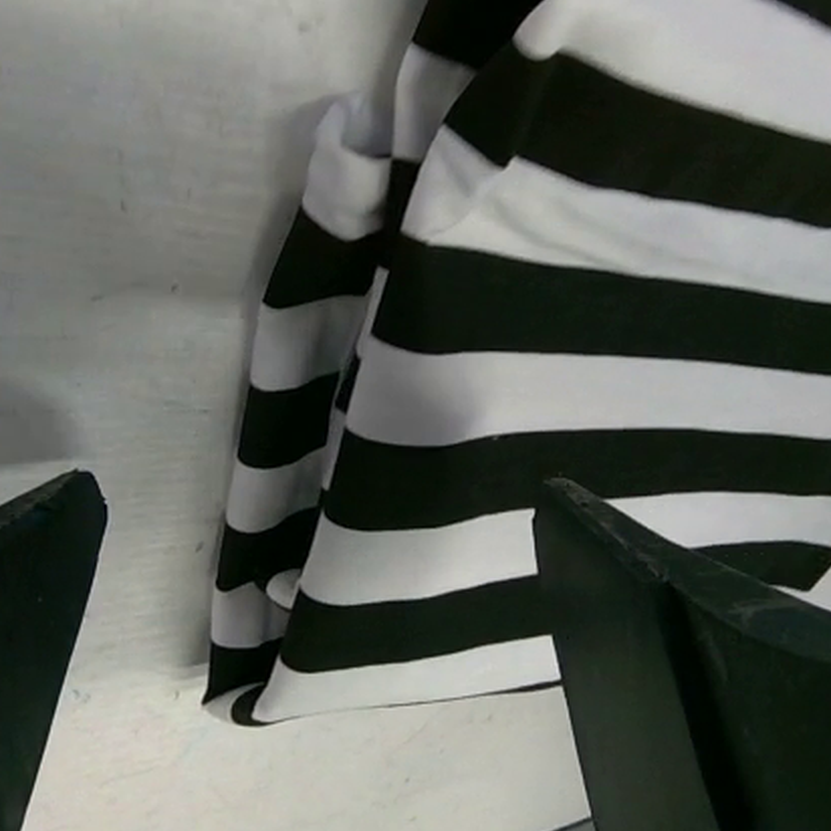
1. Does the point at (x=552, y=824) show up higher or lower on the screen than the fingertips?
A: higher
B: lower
B
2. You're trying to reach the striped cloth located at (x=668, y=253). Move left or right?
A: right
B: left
A
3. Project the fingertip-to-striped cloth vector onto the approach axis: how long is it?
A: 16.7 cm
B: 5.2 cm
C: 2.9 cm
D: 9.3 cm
B
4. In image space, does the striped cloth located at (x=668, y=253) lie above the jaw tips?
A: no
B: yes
B
